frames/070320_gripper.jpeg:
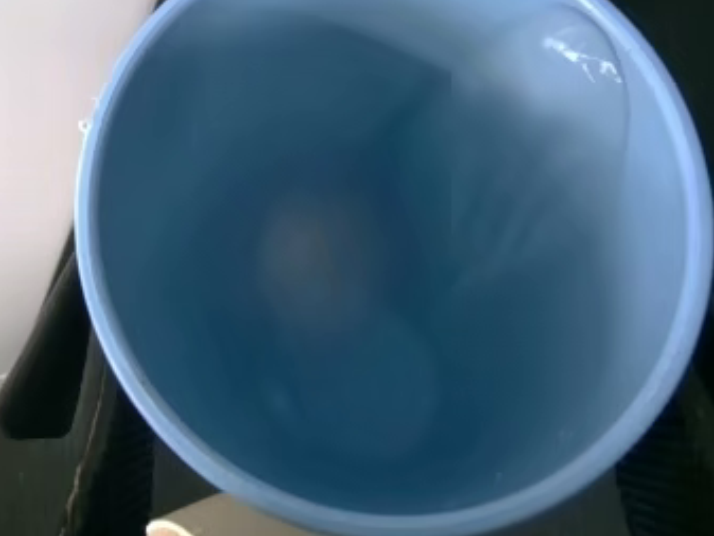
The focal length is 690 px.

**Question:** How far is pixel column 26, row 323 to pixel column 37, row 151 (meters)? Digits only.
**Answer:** 0.192

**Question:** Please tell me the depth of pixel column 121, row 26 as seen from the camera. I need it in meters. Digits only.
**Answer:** 0.428

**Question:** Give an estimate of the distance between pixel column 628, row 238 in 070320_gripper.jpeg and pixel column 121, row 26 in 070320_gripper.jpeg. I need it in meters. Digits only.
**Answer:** 0.414

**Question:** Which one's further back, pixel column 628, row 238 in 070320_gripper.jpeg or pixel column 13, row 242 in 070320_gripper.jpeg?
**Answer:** pixel column 13, row 242 in 070320_gripper.jpeg

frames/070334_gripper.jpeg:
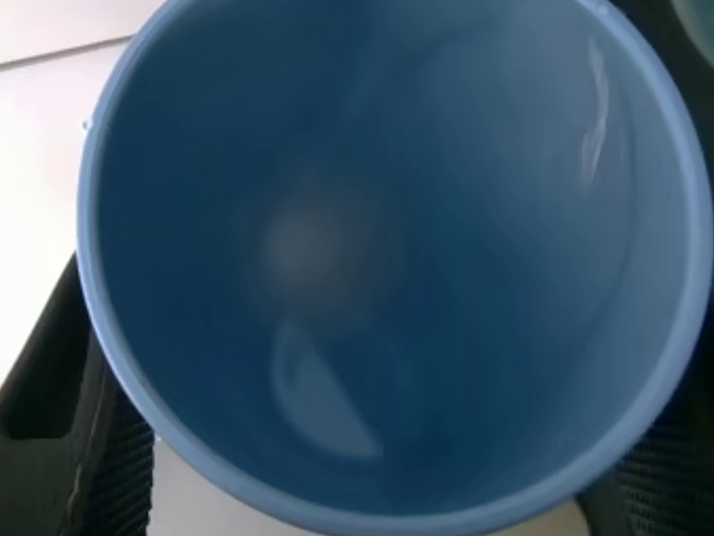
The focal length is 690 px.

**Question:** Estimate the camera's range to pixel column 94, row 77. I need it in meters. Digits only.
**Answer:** 0.399

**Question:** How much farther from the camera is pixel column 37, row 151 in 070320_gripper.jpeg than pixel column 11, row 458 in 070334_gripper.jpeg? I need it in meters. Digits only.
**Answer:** 0.383

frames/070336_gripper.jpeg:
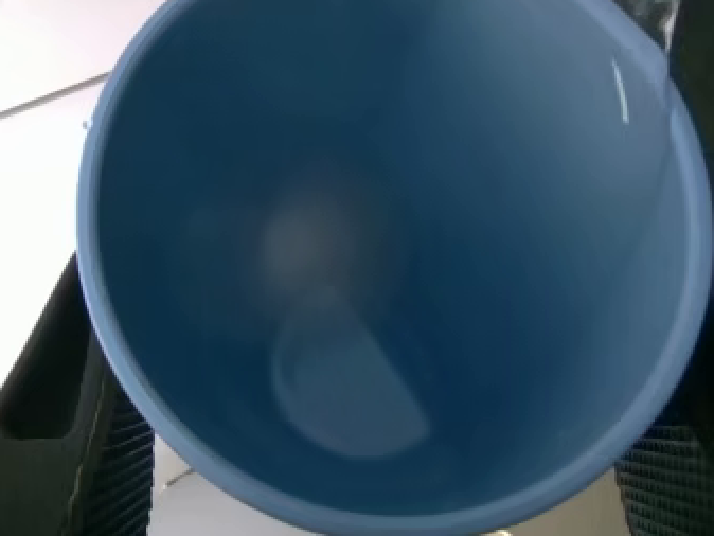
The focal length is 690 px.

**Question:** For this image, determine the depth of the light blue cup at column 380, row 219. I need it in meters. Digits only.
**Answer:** 0.131

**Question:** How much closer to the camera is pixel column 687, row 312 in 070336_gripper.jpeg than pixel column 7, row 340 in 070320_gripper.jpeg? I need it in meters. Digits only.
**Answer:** 0.505

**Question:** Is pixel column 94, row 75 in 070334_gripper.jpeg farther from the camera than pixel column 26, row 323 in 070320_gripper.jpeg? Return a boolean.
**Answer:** False

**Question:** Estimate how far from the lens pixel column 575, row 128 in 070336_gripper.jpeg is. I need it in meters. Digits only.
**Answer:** 0.096

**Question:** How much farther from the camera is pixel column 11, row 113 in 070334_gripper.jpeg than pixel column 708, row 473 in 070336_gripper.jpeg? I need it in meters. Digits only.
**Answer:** 0.304

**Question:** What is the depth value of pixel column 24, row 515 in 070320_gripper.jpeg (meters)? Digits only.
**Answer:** 0.068

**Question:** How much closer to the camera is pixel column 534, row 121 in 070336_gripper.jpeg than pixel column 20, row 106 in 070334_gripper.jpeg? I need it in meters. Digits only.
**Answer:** 0.283

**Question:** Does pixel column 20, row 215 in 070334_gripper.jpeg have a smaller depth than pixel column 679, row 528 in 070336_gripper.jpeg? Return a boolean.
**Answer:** False

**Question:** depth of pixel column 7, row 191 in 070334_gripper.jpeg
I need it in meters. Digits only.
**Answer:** 0.412

